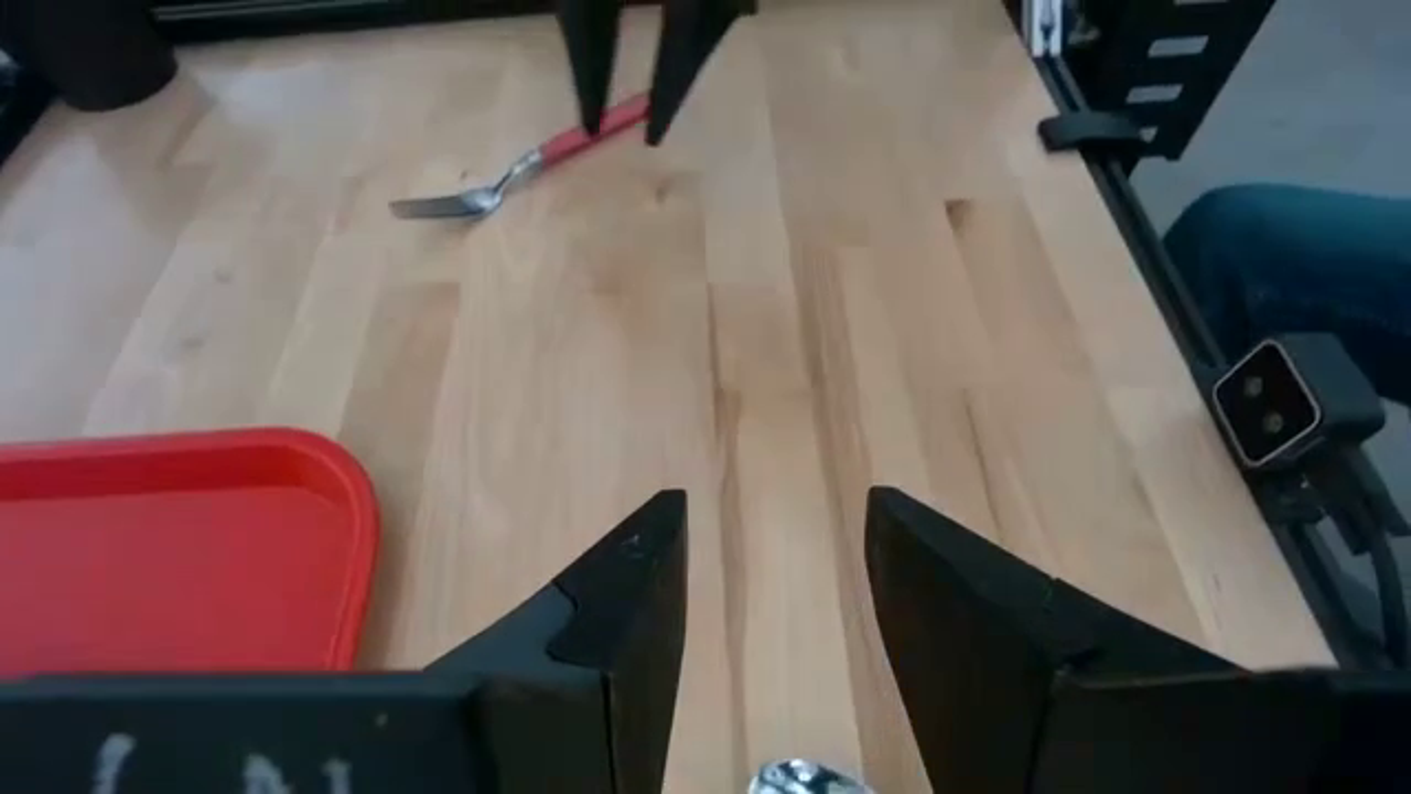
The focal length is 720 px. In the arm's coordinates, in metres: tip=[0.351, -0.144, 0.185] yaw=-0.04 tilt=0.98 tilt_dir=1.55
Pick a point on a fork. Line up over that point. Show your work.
Fork: pixel (532, 164)
Where the gripper would land: (754, 756)
Offset right in the image ~ -0.128 m
Offset up in the image ~ 0.338 m
Image right, in the arm's axes = (cos(yaw), sin(yaw)) = (cos(-0.04), sin(-0.04)) = (0.999, -0.040)
Image up, in the arm's axes = (-sin(yaw), cos(yaw)) = (0.040, 0.999)
Move = offset right * image right + offset up * image up = -0.128 * (0.999, -0.040) + 0.338 * (0.040, 0.999) = (-0.114, 0.343) m
Goal = tip + move = (0.351, -0.144) + (-0.114, 0.343) = (0.237, 0.199) m
Distance to move = sqrt((-0.114)**2 + 0.343**2) = 0.361 m
Lined up before moving (within 0.02 m)? 0.361 >= 0.02, so no
